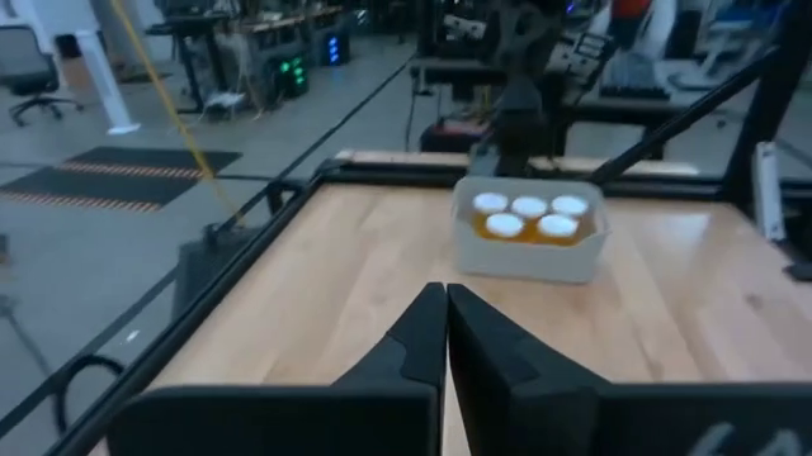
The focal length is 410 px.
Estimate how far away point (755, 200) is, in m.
0.631
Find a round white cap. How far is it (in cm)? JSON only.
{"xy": [503, 223], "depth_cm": 51.7}
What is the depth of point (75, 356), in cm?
155.3
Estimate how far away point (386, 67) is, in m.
5.684
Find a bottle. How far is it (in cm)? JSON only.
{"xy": [556, 226], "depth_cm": 50.8}
